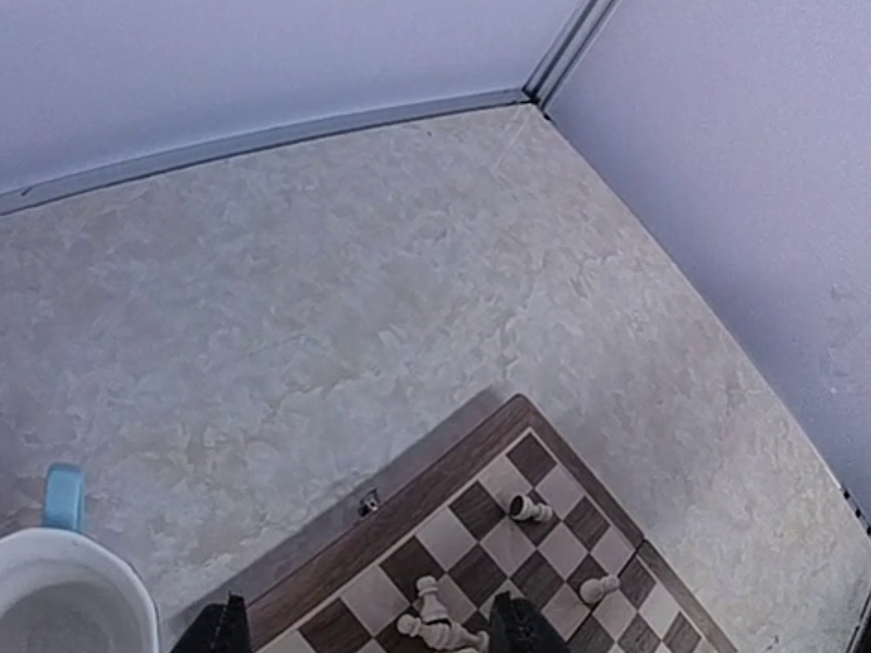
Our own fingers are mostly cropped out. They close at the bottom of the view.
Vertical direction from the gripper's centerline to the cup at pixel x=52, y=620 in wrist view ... Down.
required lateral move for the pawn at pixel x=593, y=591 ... Right.
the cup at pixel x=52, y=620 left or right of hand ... Left.
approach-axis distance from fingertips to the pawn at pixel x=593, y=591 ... 19.4cm.
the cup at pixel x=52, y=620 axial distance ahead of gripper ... 11.8cm.
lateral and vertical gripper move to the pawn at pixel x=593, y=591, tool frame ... Right by 15.0cm, down by 24.2cm.
